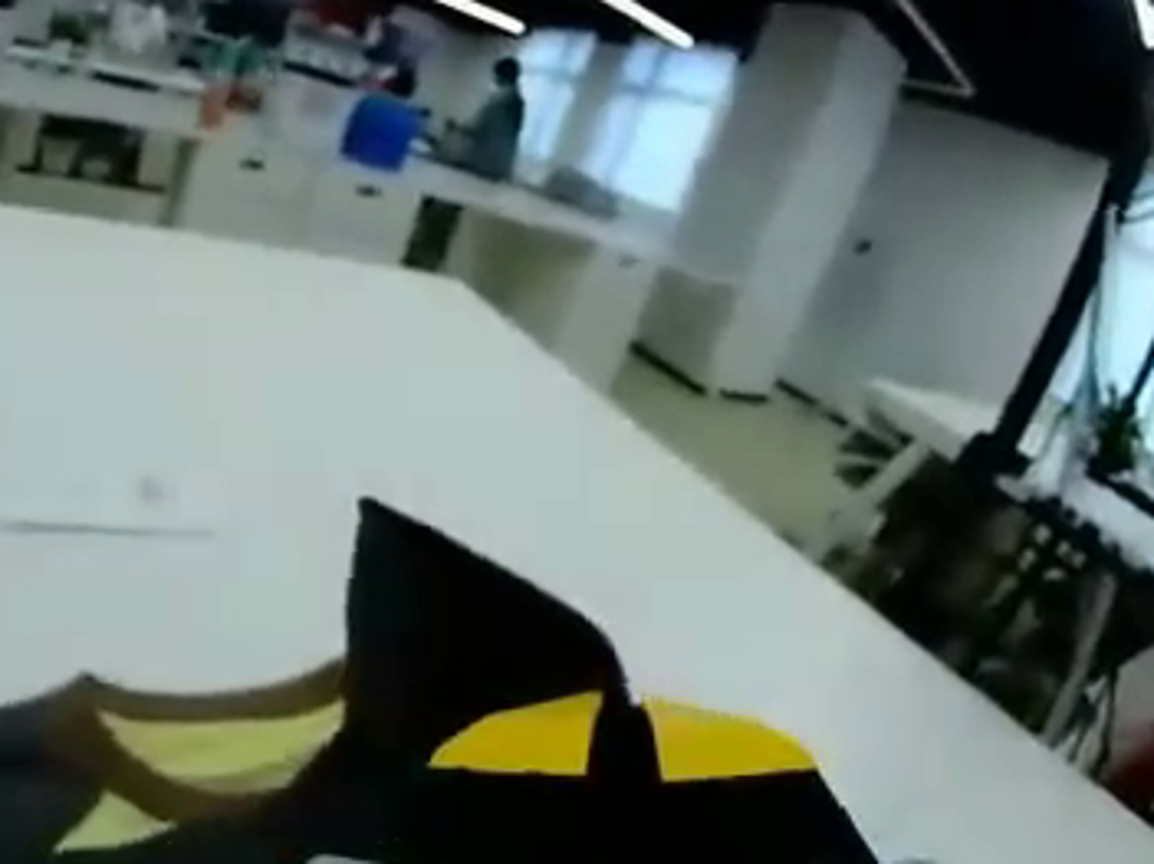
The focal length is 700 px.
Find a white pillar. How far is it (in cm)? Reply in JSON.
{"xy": [820, 90], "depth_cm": 388.2}
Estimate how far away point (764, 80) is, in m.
4.169
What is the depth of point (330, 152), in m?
2.159
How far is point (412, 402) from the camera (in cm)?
56.4
